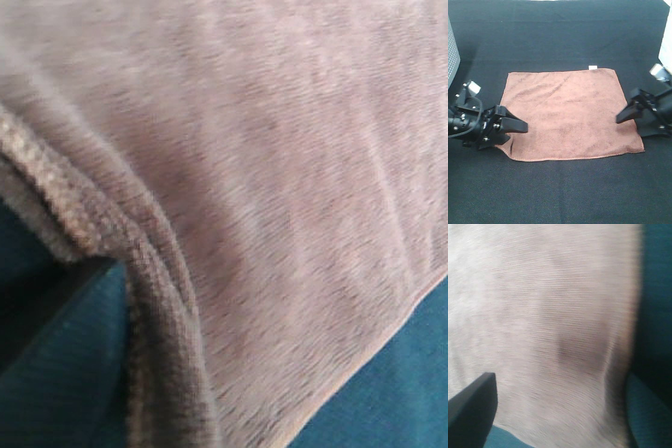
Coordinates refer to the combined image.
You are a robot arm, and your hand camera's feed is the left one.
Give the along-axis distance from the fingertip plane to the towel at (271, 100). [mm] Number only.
47
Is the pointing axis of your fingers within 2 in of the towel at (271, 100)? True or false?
True
